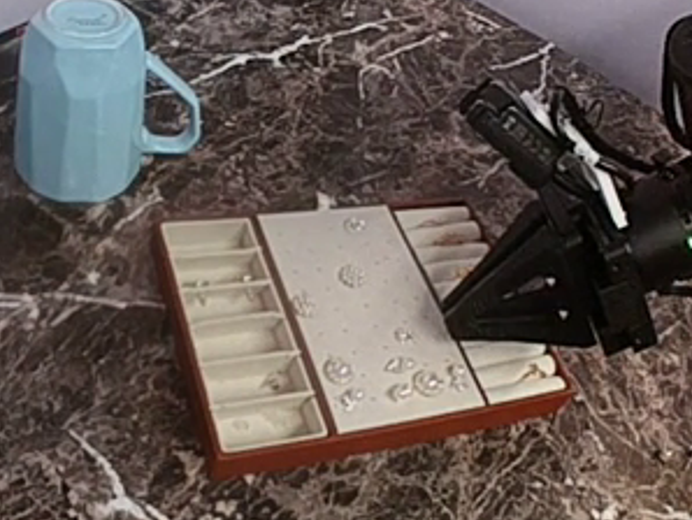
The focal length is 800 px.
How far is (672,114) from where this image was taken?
14.77 inches

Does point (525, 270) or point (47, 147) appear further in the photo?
point (47, 147)

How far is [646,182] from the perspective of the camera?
0.392 m

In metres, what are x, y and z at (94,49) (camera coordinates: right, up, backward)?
(-0.133, 0.113, -0.402)

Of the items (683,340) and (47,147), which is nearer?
(47,147)

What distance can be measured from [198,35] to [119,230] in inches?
9.18

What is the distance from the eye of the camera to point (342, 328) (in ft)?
1.408

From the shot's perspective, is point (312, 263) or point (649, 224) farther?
point (312, 263)

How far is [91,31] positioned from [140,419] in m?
0.211

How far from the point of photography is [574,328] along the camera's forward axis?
407 millimetres

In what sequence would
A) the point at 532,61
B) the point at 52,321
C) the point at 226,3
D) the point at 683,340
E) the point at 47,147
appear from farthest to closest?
the point at 532,61 → the point at 226,3 → the point at 683,340 → the point at 47,147 → the point at 52,321

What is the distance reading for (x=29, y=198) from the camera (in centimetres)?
45.9

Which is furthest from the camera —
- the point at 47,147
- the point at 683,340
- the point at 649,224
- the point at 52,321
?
the point at 683,340

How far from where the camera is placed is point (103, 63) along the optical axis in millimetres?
408

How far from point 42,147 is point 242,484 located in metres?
0.226

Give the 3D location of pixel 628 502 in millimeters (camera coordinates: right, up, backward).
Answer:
(167, -137, -430)

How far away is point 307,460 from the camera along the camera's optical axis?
1.280 ft

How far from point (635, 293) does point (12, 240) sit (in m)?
0.339

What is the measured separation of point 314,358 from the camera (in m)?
0.411

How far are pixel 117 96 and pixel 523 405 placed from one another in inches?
11.22

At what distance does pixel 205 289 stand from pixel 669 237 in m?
0.244

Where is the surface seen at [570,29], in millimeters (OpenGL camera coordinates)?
(254, 249, -840)

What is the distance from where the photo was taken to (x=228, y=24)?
64.9cm
